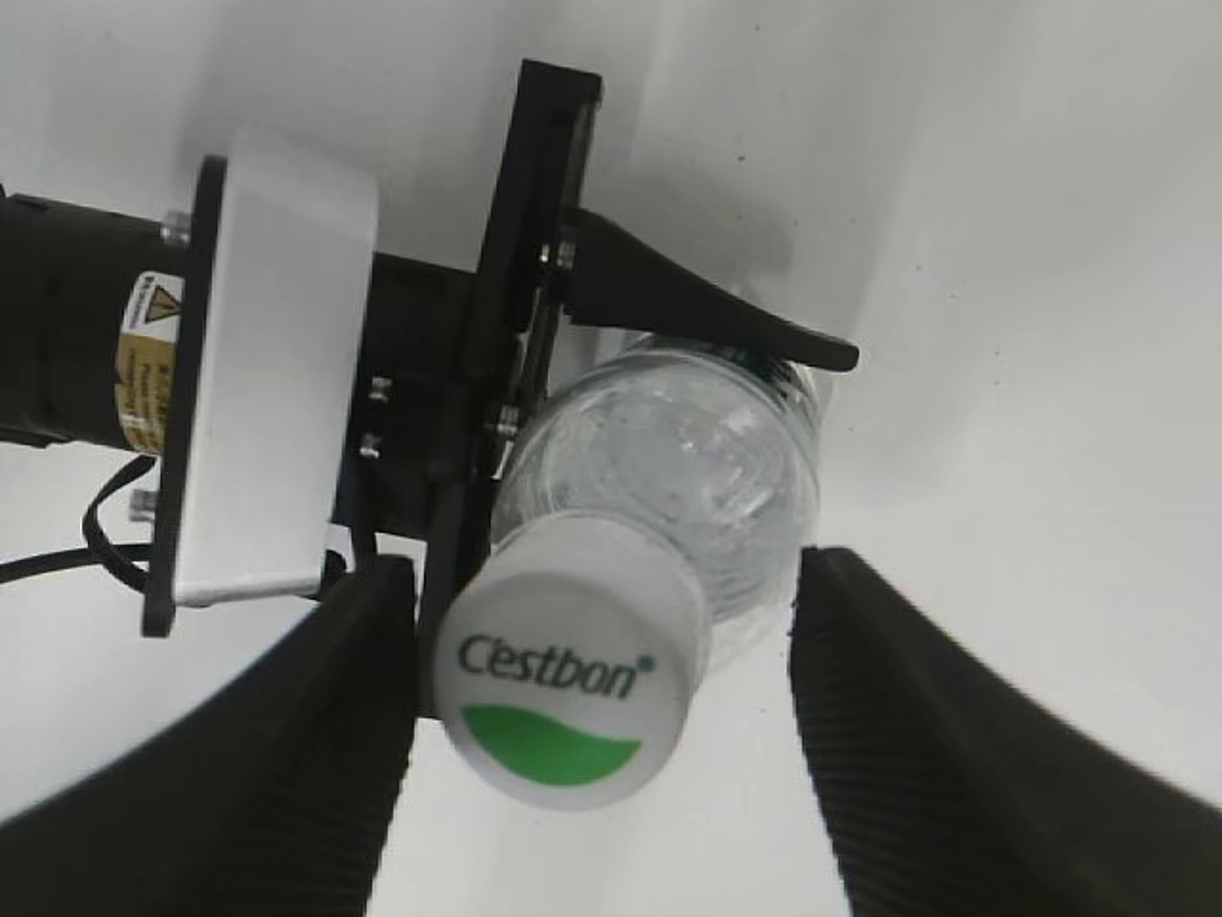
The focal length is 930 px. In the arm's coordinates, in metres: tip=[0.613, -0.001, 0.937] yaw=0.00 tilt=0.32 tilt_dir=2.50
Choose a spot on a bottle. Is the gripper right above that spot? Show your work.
Bottle: at (659, 497)
Spot straight below the gripper: (607, 619)
Gap right in the image ~ 0.001 m
Gap up in the image ~ 0.007 m
Image right, in the arm's axes = (cos(yaw), sin(yaw)) = (cos(0.00), sin(0.00)) = (1.000, 0.000)
Image up, in the arm's axes = (-sin(yaw), cos(yaw)) = (0.000, 1.000)
Move = gap right * image right + gap up * image up = 0.001 * (1.000, 0.000) + 0.007 * (0.000, 1.000) = (0.001, 0.007) m
Target = tip + move = (0.613, -0.001) + (0.001, 0.007) = (0.614, 0.006) m
Length of the move = sqrt(0.001**2 + 0.007**2) = 0.007 m
Lined up (within 0.02 m)? 0.007 < 0.02, so yes
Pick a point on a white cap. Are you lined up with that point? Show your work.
White cap: at (569, 658)
Spot straight below the gripper: (607, 619)
Gap right in the image ~ 0.002 m
Gap up in the image ~ 0.007 m, ignoring height (the point only appears below the landing spot because of the viewpoint)
Image right, in the arm's axes = (cos(yaw), sin(yaw)) = (cos(0.00), sin(0.00)) = (1.000, 0.000)
Image up, in the arm's axes = (-sin(yaw), cos(yaw)) = (0.000, 1.000)
Move = gap right * image right + gap up * image up = 0.002 * (1.000, 0.000) + 0.007 * (0.000, 1.000) = (0.002, 0.007) m
Target = tip + move = (0.613, -0.001) + (0.002, 0.007) = (0.615, 0.006) m
Length of the move = sqrt(0.002**2 + 0.007**2) = 0.007 m
Lined up (within 0.02 m)? 0.007 < 0.02, so yes
